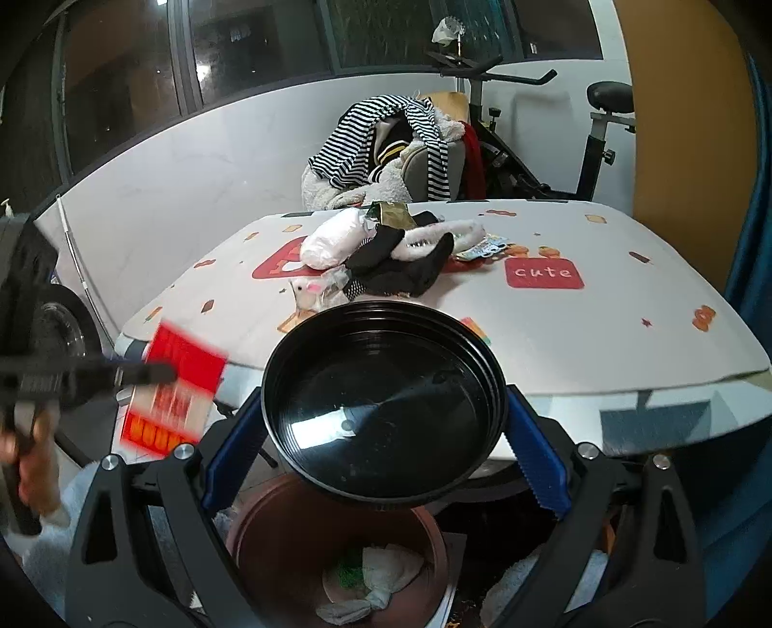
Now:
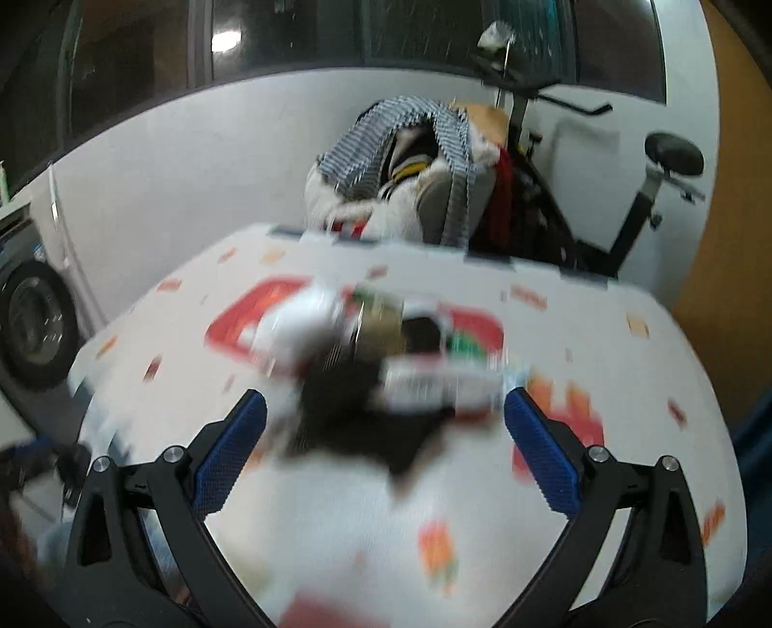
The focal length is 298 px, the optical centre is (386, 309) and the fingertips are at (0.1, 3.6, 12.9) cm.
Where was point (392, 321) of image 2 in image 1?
[403, 212]
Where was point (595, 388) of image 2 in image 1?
[562, 248]
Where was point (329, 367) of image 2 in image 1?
[363, 245]
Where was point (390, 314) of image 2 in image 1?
[400, 207]
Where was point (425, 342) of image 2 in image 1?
[428, 221]
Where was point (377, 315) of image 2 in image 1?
[392, 207]
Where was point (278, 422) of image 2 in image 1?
[330, 288]
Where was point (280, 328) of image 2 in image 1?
[321, 238]
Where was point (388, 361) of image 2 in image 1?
[405, 227]
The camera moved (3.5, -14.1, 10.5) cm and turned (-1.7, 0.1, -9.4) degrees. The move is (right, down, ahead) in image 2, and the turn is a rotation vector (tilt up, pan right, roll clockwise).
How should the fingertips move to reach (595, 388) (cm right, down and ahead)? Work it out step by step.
In image 1: (562, 248)
Lens distortion: too large to triangulate
Estimated depth ~ 25.2 cm
Right of the camera ~ 22.3 cm
Down from the camera ~ 8.4 cm
Offset = (right, down, depth) - fingertips = (22.3, 8.4, 25.2) - (0.1, 3.6, 12.9) = (22.2, 4.8, 12.3) cm
Would closing now pinch that exact spot? no
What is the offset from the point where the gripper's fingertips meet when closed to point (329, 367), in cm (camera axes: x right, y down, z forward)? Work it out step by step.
In image 1: (363, 245)
Lens distortion: small
Corrected for the turn = (363, 245) rotated by (1.7, -0.1, 9.4) degrees = (374, 233)
Parallax in y = 233 - 367 = -134 px
Pixels from centre = 233 - 309 = -76 px
Depth = (focal length * move down - pixels from centre * move ahead) / parallax = (298 * (-14.1) - (-76) * 10.5) / (-134) = (-4201.8 - (-798)) / (-134) = -3403.8 / (-134) = 25.4 cm
Right of the camera ~ -5.0 cm
Down from the camera ~ 5.0 cm
Offset = (right, down, depth) - fingertips = (-5.0, 5.0, 25.4) - (0.1, 3.6, 12.9) = (-5.1, 1.4, 12.5) cm
Would closing now pinch that exact spot? no
